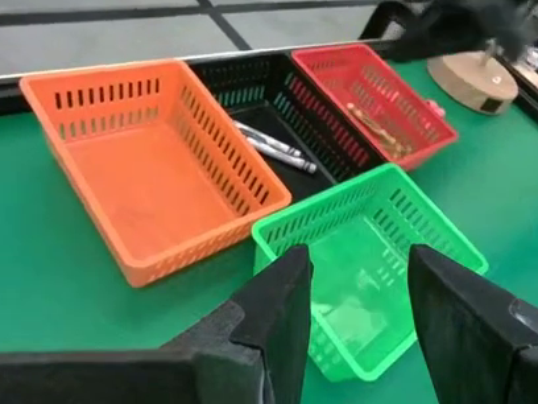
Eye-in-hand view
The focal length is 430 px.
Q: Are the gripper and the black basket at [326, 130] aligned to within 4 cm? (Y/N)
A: Y.
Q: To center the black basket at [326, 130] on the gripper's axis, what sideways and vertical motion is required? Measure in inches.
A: It's 0.2 in left and 1.0 in down in the gripper's frame.
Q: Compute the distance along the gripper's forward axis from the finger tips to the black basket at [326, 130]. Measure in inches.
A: It's 11.4 in.
